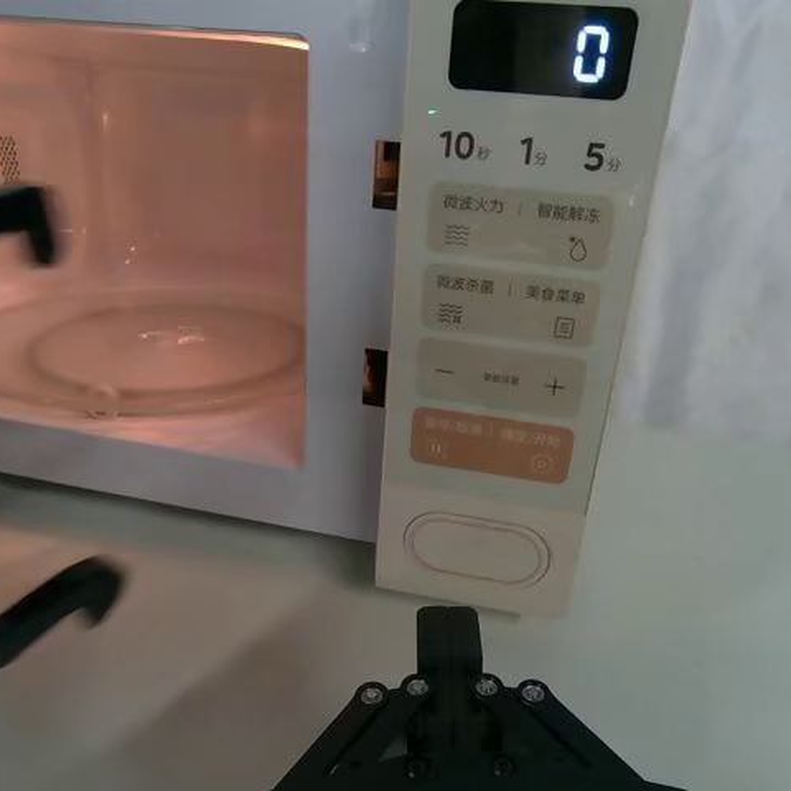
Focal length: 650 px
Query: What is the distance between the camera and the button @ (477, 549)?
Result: 10.2 in.
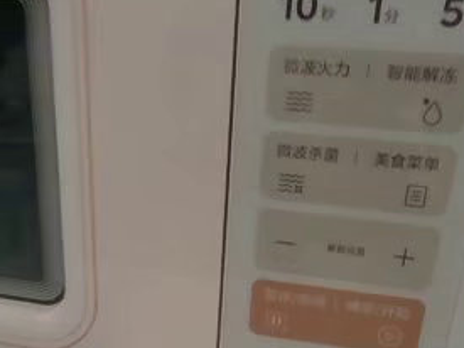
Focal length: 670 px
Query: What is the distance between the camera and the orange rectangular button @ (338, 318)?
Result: 9.2 in.
